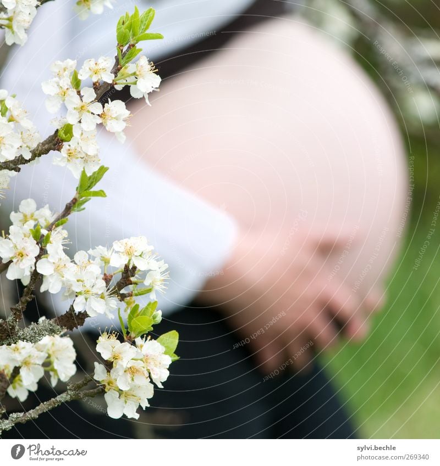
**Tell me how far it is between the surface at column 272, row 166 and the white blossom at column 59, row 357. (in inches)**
They're about 10.4 inches apart.

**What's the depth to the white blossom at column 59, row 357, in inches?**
Roughly 15.4 inches.

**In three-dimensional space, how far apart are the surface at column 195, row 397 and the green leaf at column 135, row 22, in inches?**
The distance is about 12.1 inches.

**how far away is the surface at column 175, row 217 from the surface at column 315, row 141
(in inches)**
About 5.1 inches apart.

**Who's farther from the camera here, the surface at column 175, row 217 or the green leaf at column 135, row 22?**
The surface at column 175, row 217, it's more distant.

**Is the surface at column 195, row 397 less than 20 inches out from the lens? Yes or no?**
No.

